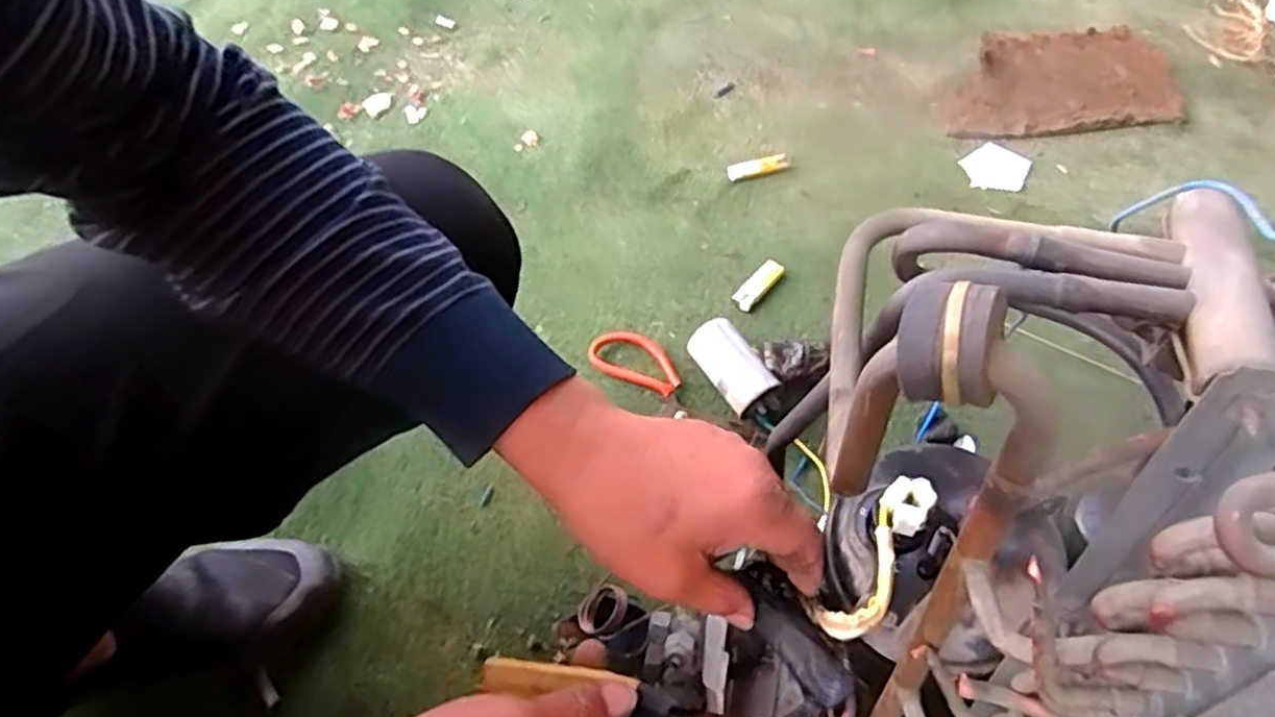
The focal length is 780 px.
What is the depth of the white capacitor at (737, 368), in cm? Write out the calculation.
Endpoints: (700, 325), (759, 401)
Physical size ≈ 9.3 cm
Size in the image = √((759 − 700)² + (401 − 325)²) = 96 px
Distance from the camera = focal length × physical size / size in the image = 780 × 9.3 / 96 = 75.6 cm
